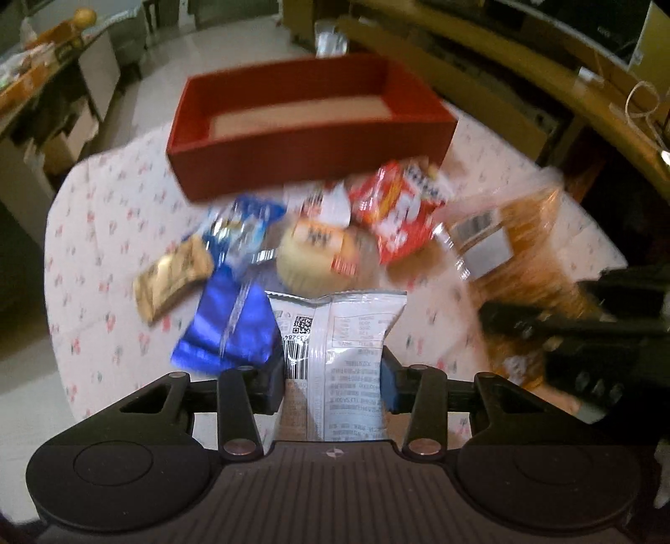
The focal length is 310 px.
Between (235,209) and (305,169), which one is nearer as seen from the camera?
(235,209)

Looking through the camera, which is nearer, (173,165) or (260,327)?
(260,327)

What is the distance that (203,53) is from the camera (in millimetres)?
1289

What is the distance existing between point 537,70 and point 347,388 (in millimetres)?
474

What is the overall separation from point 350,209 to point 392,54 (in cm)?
52.9

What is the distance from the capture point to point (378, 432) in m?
0.118

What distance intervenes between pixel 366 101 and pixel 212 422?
17.02 inches

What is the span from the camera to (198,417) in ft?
0.622

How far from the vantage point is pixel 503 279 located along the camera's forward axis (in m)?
0.155

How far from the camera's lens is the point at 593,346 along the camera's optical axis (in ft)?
0.281

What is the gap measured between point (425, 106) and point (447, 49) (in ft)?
1.012

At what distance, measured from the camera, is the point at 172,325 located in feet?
0.733

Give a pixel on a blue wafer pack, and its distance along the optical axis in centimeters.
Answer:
[231, 327], 21.3 centimeters

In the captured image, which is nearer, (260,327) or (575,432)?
(575,432)

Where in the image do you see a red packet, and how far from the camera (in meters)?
[396, 217], 0.250 meters

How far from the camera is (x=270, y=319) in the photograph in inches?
8.64

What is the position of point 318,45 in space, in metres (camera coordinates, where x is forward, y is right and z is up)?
(0.852, -0.061, 0.815)

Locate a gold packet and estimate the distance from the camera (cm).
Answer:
(174, 278), 22.8 cm

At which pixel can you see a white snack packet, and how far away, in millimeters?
(339, 331), 138 millimeters

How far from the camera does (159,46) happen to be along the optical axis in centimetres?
153.2

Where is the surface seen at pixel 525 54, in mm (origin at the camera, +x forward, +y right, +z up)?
(346, 316, 381)
